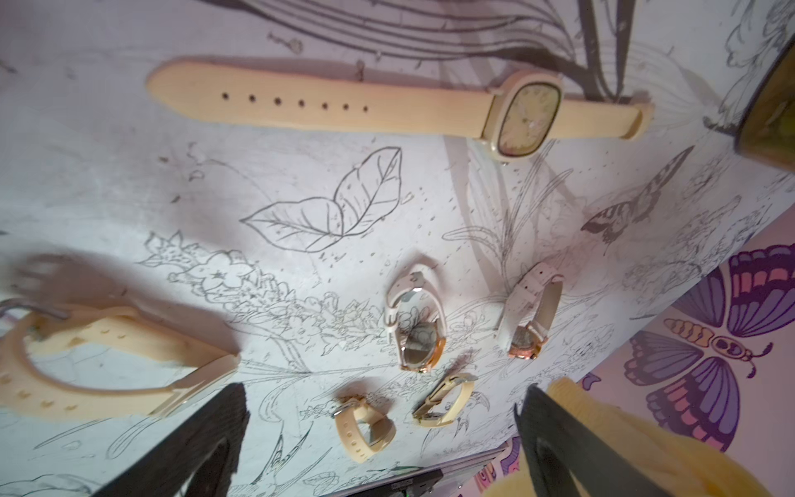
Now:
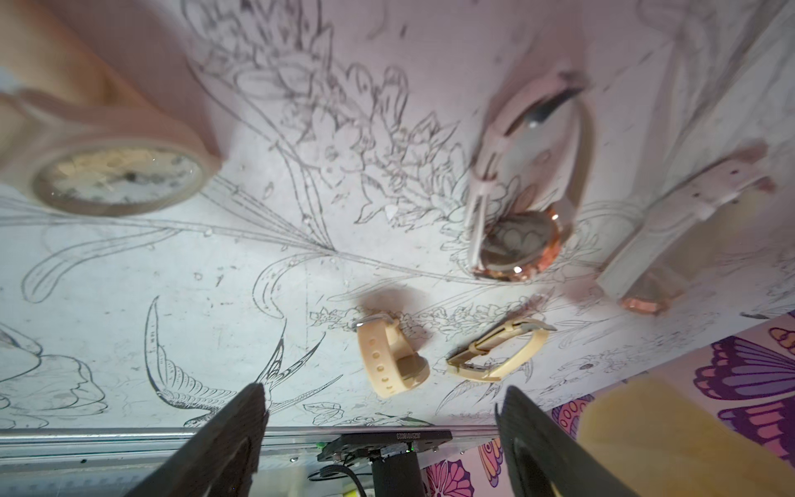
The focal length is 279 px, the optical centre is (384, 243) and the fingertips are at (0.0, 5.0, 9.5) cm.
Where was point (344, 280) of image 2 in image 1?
[321, 386]
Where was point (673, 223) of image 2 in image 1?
[518, 305]
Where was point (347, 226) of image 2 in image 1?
[317, 358]
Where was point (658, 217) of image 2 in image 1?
[511, 302]
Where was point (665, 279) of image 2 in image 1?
[537, 330]
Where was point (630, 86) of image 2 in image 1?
[457, 258]
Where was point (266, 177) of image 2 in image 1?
[265, 351]
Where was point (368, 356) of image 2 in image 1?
[344, 436]
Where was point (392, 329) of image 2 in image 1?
[360, 408]
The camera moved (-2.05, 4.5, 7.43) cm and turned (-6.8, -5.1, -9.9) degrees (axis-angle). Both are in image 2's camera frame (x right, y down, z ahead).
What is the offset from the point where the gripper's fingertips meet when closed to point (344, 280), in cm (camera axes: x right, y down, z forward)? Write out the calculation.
In image 1: (321, 386)
Lens distortion: small, but non-square pixels can throw off triangulation
Estimated depth ≈ 12.8 cm
Right of the camera = (x − centre x) × depth / focal length = (344 − 384) × 12.8 / 279 = -1.8 cm
Down from the camera = (y − centre y) × depth / focal length = (280 − 243) × 12.8 / 279 = 1.7 cm
From the fingertips = (right, down, depth) − fingertips = (-1.8, 1.7, 12.8) − (0.0, 5.0, 9.5) = (-1.8, -3.3, 3.3) cm
If I closed now, would that point be between the fingertips? no
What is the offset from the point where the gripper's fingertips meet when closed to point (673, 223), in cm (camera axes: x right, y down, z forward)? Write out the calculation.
In image 1: (518, 305)
Lens distortion: small
With the camera's turn undone = (518, 305) rotated by (6.8, 5.1, 9.9) degrees = (536, 298)
Parallax in x = 536 − 673 = -137 px
Pixels from centre = 536 − 384 = 152 px
Depth = (focal length × move right − pixels from centre × move ahead) / parallax = (279 × (-2.05) − 152 × 7.43) / (-137) = (-571.95 − 1129.36) / (-137) = -1701.31 / (-137) = 12.4 cm
Right of the camera = (x − centre x) × depth / focal length = (673 − 384) × 12.4 / 279 = 12.8 cm
Down from the camera = (y − centre y) × depth / focal length = (223 − 243) × 12.4 / 279 = -0.9 cm
From the fingertips = (right, down, depth) − fingertips = (12.8, -0.9, 12.4) − (0.0, 5.0, 9.5) = (12.8, -5.9, 2.9) cm
If I closed now, would that point be between the fingertips? no
